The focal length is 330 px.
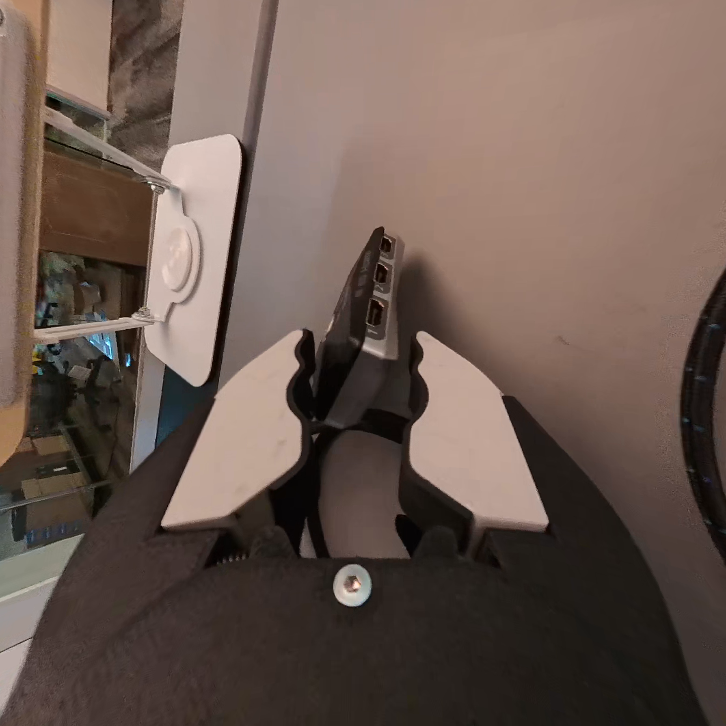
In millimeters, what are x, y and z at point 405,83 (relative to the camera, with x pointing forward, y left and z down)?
(170, -23, -149)

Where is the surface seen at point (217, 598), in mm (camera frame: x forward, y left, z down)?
(49, 22, 35)

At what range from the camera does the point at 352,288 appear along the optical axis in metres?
0.125

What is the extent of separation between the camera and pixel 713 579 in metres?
0.105

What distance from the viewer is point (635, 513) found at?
0.117m

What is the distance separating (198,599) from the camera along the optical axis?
4.9 centimetres

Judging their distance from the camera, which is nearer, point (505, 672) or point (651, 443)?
point (505, 672)

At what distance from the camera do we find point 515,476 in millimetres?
71

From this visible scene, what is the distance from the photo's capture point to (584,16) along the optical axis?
0.122 metres

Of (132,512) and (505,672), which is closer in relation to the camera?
(505,672)

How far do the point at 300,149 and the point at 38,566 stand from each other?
362.8 centimetres

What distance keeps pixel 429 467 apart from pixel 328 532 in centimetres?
16.7

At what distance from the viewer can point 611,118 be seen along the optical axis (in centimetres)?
11.8

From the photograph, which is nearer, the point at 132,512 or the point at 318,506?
the point at 132,512

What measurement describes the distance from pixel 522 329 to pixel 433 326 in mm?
42

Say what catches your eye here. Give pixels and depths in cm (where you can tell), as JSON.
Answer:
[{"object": "thick black braided cable", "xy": [703, 389]}, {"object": "switch", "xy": [364, 326], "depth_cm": 10.2}]

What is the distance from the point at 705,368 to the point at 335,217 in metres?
0.184

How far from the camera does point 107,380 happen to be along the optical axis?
9.645ft
